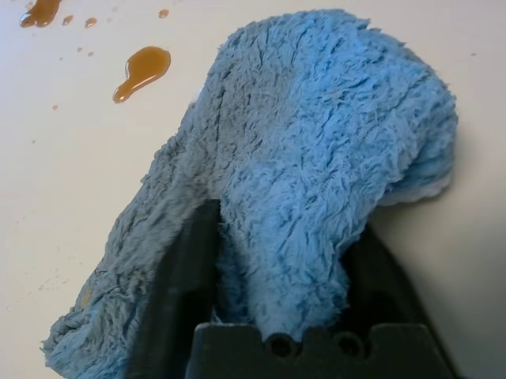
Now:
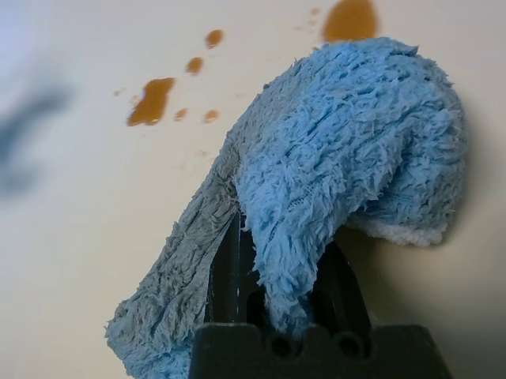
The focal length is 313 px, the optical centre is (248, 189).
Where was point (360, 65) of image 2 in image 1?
moved
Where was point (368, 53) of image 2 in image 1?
moved
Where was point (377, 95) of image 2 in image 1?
moved
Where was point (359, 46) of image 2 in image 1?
moved
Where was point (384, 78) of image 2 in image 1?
moved
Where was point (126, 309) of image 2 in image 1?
moved
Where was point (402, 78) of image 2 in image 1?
moved
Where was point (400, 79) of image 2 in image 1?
moved
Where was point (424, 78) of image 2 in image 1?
moved
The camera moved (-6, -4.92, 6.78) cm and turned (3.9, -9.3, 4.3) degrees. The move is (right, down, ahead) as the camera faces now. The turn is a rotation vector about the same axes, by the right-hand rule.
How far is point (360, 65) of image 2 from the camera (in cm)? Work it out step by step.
Match in image 1: it moved, so can't triangulate
Depth ~ 9.1 cm
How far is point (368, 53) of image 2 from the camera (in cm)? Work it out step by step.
Match in image 1: it moved, so can't triangulate
Depth ~ 9.2 cm
